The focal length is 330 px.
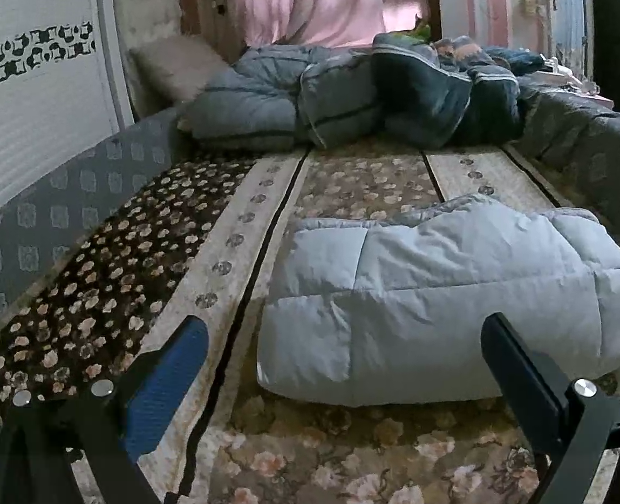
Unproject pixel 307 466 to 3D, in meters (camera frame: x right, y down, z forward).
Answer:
(-0.009, 0.255, 0.340)

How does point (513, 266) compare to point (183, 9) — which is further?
point (183, 9)

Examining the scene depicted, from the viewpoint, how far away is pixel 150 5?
1431 mm

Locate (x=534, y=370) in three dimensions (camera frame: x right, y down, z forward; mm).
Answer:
(64, 37, 78)

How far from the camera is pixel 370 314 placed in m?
0.38

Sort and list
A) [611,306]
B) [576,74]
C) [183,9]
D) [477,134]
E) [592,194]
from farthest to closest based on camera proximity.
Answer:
[183,9] > [576,74] > [477,134] > [592,194] > [611,306]

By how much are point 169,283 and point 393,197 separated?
58.4cm

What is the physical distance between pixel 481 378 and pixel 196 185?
41.93 inches

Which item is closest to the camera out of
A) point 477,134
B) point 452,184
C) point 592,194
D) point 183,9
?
point 592,194

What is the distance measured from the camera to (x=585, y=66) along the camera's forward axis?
1.55 metres

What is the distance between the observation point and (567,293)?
1.052ft

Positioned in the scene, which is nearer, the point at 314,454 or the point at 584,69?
the point at 314,454

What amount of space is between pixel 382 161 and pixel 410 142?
0.17 metres

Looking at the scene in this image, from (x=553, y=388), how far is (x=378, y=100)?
1243 mm

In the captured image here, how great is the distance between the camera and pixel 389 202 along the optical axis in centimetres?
82.1

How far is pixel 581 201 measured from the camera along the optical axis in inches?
24.99

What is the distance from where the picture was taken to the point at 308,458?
1.144 feet

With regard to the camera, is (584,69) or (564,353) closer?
(564,353)

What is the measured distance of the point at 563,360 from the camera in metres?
0.31

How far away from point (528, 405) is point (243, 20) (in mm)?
2353

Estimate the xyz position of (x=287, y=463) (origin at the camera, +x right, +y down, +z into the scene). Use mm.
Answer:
(-33, 255, 345)

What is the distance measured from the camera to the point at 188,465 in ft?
1.13

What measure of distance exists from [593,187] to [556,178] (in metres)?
0.15
